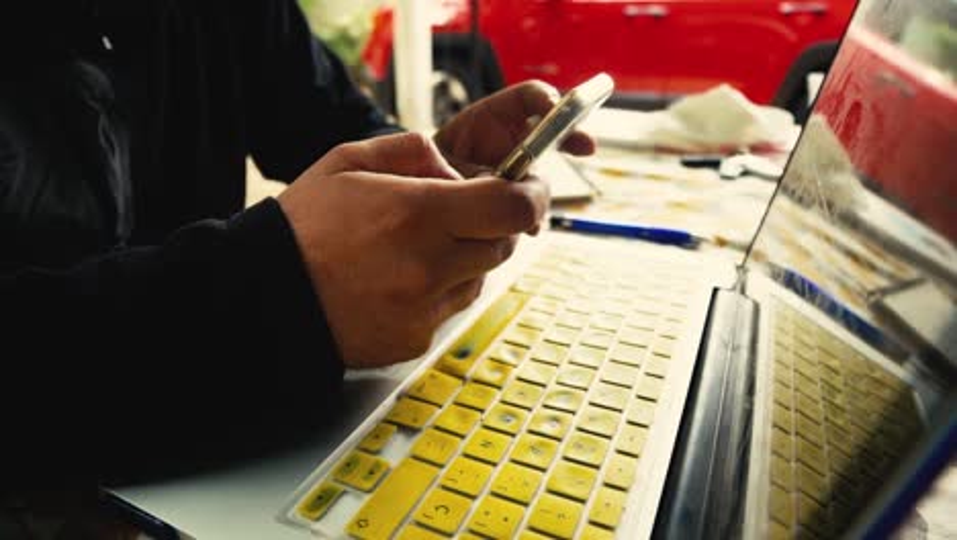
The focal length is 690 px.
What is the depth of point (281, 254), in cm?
31.9
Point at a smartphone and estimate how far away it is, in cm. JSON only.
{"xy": [557, 125], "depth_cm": 33.0}
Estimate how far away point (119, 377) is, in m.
0.319
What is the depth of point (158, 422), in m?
0.324
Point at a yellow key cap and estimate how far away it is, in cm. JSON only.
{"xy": [481, 334], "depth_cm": 42.2}
